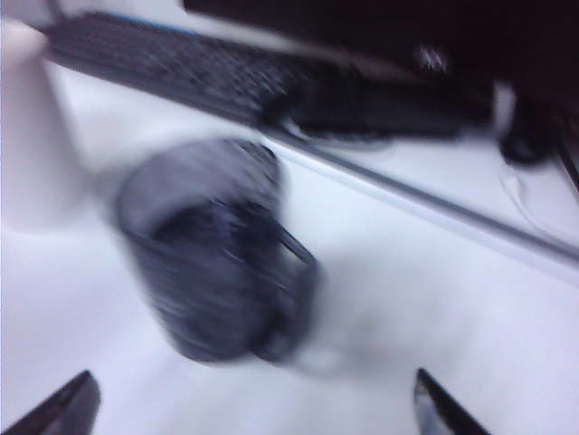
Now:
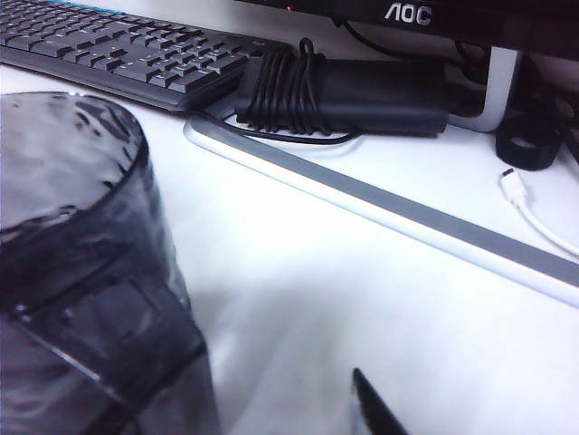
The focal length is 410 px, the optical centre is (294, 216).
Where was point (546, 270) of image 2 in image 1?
[528, 246]
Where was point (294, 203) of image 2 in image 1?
[346, 196]
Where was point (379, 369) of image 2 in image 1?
[408, 305]
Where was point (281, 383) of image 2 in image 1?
[345, 311]
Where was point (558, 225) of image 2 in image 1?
[543, 215]
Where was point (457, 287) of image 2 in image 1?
[463, 257]
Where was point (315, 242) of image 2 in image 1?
[363, 224]
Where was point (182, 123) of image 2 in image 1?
[256, 133]
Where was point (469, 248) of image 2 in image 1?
[473, 230]
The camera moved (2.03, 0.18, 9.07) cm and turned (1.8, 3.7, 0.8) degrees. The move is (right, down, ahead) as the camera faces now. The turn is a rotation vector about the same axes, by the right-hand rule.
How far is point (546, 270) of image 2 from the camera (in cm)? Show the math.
Match in image 1: (528, 246)
Lens distortion: small
Corrected for the turn = (528, 246) rotated by (-1.8, -3.7, -0.8) degrees = (495, 255)
Shift in x = 495 - 546 = -51 px
Pixels from centre = 495 - 294 = 201 px
Depth = (focal length · move right - pixels from centre · move ahead) / shift = (410 · 2.03 - 201 · 9.07) / (-51) = (832.3 - 1823.07) / (-51) = -990.77 / (-51) = 19.4 cm
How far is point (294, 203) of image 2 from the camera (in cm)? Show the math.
Match in image 1: (346, 196)
Lens distortion: small
Corrected for the turn = (346, 196) rotated by (-1.8, -3.7, -0.8) degrees = (319, 208)
Shift in x = 319 - 294 = 25 px
Pixels from centre = 319 - 294 = 25 px
Depth = (focal length · move right - pixels from centre · move ahead) / shift = (410 · 2.03 - 25 · 9.07) / 25 = (832.3 - 226.75) / 25 = 605.55 / 25 = 24.2 cm
